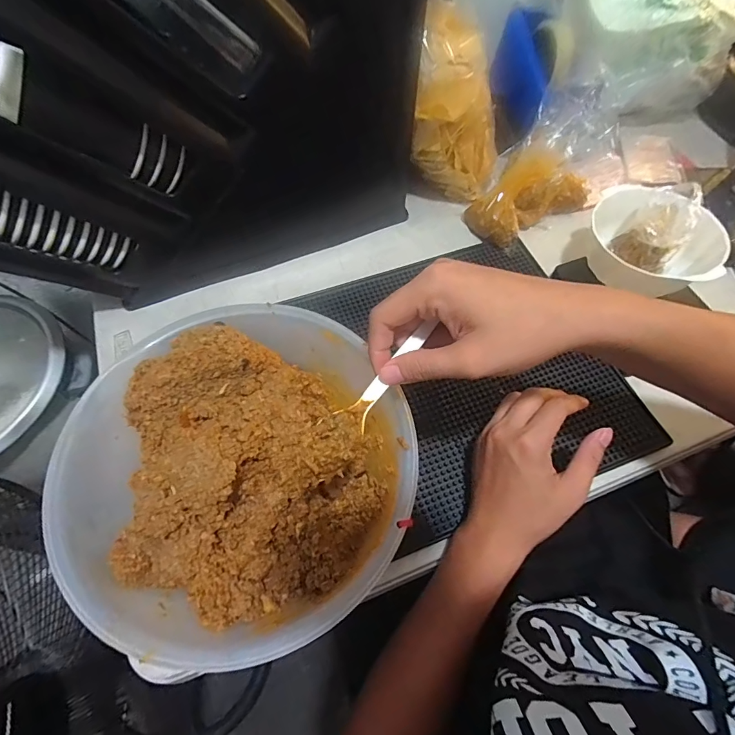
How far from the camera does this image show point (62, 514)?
256 millimetres

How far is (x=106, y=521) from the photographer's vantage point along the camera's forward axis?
28.9 cm

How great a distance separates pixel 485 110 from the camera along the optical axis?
1.492ft

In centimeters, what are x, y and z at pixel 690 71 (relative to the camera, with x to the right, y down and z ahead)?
(43.5, -39.9, 54.2)

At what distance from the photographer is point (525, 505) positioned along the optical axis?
301 mm

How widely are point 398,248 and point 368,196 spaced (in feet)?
0.235

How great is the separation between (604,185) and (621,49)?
167 mm

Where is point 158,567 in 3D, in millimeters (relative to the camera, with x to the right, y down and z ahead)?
(-143, 137, 275)

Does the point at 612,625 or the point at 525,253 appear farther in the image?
the point at 525,253

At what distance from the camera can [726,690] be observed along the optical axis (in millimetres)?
255

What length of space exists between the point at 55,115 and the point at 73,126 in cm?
1.2

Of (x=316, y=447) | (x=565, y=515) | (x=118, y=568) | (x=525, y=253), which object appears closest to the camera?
(x=316, y=447)

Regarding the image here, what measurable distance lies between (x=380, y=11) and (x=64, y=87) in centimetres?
24.3

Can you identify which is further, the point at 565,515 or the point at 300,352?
the point at 300,352

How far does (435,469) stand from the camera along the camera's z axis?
0.381 meters

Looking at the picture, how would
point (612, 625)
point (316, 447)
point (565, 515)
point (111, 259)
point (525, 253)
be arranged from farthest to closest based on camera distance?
point (525, 253)
point (111, 259)
point (612, 625)
point (565, 515)
point (316, 447)

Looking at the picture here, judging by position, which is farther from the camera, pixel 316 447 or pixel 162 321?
pixel 162 321

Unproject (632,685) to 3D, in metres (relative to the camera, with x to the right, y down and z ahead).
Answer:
(0.157, 0.189, 0.239)

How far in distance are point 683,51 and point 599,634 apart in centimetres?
70.3

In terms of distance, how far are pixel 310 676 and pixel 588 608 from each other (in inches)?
29.43

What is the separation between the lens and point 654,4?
1.563 feet

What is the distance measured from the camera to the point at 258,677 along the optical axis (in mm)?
879

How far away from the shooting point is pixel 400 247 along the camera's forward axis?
514 millimetres
